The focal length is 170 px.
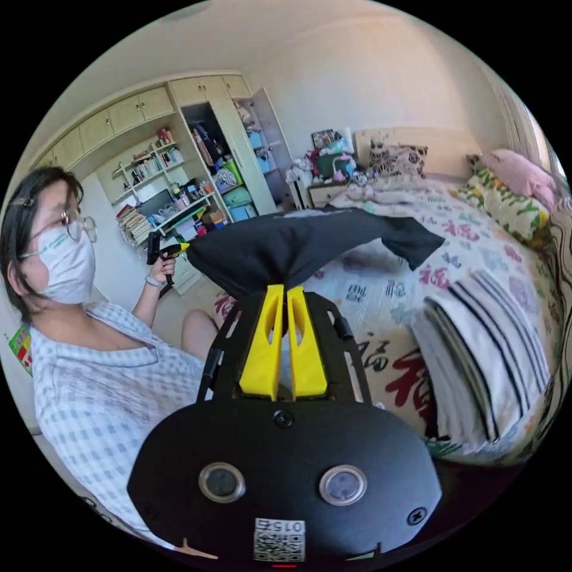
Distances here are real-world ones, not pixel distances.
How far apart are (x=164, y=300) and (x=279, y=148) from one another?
2820mm

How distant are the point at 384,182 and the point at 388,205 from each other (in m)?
0.561

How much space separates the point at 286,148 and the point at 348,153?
1.055 metres

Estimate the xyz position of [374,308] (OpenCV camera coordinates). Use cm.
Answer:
(23.9, 5.4, 41.3)

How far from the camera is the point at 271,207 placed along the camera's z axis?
244.9cm

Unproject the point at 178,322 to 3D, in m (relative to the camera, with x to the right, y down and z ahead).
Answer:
(-1.101, 0.339, 1.485)

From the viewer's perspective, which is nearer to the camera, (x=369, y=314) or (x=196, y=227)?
(x=369, y=314)

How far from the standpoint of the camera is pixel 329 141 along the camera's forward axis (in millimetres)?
1561

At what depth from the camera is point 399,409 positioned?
230 mm

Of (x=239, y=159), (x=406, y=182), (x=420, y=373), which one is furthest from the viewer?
(x=239, y=159)

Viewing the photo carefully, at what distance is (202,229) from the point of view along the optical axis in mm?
2089

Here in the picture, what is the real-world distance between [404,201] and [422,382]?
1067mm

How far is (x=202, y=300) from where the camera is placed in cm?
160.4

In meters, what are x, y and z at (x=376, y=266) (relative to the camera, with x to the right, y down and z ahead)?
(0.311, -0.078, 0.522)

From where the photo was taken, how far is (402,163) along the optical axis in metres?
1.077

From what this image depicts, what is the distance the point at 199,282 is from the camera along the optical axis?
1928mm

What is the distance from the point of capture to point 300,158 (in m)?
1.686

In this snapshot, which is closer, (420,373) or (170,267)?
(420,373)

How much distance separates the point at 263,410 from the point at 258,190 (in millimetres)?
2619

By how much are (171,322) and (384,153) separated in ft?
9.137

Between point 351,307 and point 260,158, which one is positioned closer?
point 351,307

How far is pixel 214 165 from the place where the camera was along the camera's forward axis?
1.689 metres

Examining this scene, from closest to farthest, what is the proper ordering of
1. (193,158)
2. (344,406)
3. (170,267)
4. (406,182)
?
(344,406) < (170,267) < (406,182) < (193,158)
